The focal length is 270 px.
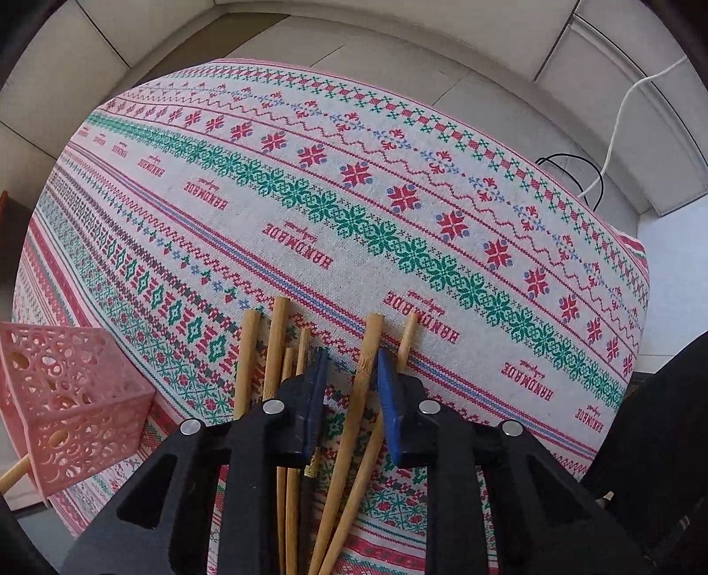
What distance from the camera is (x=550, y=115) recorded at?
397 millimetres

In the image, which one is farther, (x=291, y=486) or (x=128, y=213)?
(x=128, y=213)

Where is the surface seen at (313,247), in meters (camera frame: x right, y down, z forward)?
(-0.021, -0.021, 0.134)

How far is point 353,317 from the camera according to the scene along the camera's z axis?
129 mm

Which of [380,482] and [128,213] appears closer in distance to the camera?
[380,482]

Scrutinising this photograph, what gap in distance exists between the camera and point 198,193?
14.3 cm

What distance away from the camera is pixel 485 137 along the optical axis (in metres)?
0.14

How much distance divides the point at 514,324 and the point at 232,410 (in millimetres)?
155

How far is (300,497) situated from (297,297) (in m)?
0.11

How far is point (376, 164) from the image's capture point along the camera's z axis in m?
0.14

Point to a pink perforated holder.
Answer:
(75, 398)

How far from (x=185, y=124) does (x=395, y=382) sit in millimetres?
227

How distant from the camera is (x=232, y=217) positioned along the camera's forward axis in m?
0.14

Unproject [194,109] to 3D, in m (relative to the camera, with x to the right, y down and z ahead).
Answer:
(-0.128, -0.145, 0.156)

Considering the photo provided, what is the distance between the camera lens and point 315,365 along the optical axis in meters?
0.11

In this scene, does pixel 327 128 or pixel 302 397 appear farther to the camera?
pixel 327 128

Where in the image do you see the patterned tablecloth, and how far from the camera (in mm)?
[398, 212], 135 mm

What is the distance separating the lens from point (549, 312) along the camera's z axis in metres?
0.12

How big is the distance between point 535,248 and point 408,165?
8.6cm
